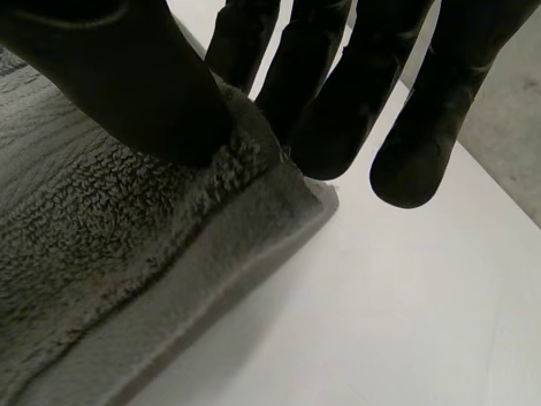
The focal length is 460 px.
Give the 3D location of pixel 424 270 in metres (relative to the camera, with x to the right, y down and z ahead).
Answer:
(0.123, 0.055, 0.365)

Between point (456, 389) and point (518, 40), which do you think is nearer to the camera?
point (456, 389)

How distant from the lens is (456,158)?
1.824 ft

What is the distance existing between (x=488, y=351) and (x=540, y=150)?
325mm

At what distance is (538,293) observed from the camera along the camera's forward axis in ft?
1.561

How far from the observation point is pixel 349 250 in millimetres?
311

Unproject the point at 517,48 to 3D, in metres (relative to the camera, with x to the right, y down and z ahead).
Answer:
(0.292, -0.183, 0.540)

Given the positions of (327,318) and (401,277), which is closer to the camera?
(327,318)

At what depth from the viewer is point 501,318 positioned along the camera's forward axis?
399mm

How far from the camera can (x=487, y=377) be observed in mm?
338

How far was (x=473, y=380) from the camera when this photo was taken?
1.067 feet

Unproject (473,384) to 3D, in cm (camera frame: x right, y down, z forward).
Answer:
(14.4, 12.9, 32.1)

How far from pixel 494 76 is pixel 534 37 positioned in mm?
58

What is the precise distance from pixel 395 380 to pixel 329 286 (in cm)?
6.7

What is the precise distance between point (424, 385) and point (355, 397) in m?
0.066

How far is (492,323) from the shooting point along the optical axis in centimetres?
38.3

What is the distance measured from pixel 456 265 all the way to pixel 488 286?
0.043 meters

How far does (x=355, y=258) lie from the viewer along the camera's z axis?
31.1 cm

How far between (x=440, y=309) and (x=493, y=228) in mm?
201

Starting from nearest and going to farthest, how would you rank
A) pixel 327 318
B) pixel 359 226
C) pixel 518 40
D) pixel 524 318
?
pixel 327 318
pixel 359 226
pixel 524 318
pixel 518 40

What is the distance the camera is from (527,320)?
428 millimetres

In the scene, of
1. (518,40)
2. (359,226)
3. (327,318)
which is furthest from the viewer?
(518,40)
